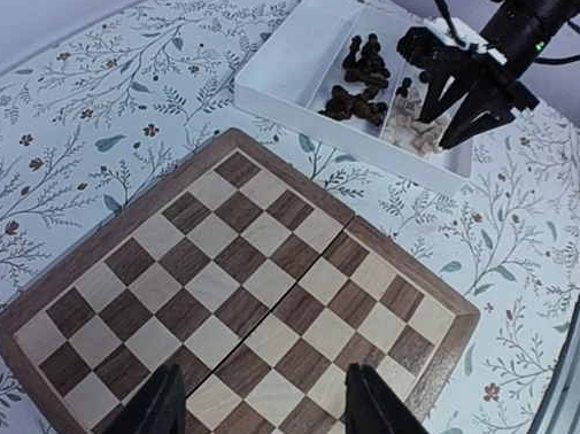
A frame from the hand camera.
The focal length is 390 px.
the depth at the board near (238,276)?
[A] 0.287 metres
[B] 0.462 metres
[A] 0.287 metres
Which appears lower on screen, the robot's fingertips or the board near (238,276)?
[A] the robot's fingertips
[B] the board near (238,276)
[A] the robot's fingertips
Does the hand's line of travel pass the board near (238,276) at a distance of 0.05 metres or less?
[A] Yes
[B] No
[B] No
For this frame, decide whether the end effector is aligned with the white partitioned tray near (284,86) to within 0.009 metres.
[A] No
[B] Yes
[A] No
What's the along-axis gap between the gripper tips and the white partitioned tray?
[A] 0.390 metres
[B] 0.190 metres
[A] 0.390 metres
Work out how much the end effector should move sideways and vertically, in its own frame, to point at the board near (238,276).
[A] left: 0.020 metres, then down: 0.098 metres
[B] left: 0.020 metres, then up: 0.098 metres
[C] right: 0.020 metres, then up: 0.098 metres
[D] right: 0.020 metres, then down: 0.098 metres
[A] left: 0.020 metres, then down: 0.098 metres
